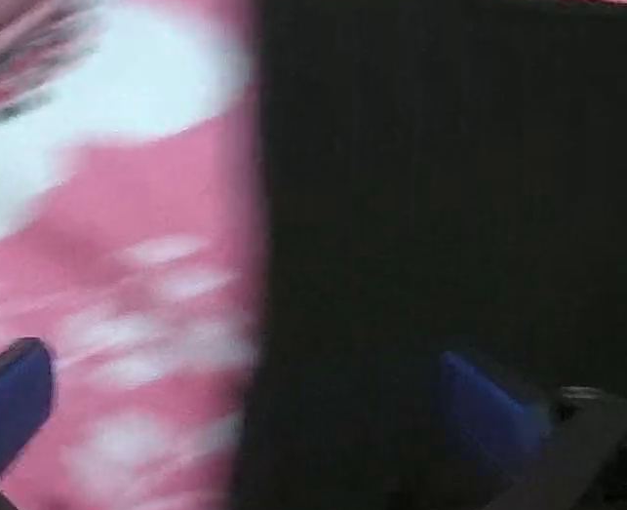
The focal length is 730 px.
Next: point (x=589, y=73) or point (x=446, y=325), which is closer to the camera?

Point (x=446, y=325).

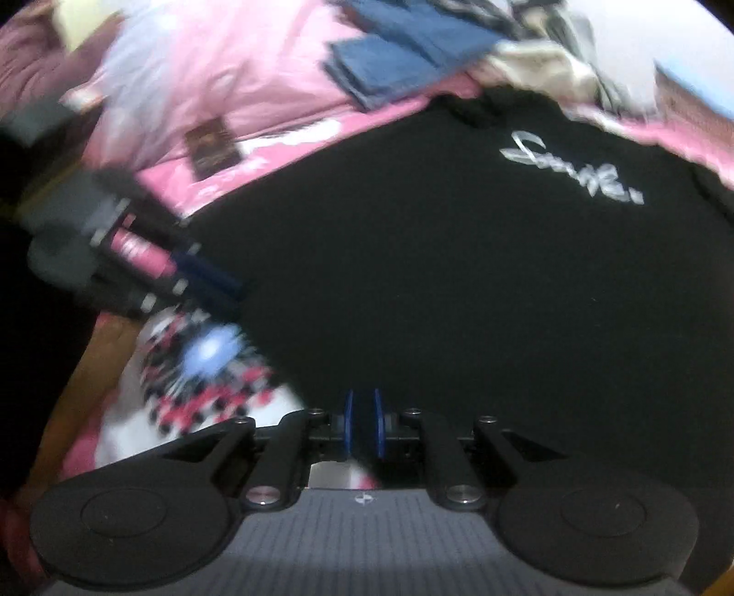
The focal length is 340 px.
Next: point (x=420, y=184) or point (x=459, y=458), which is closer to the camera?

Point (x=459, y=458).

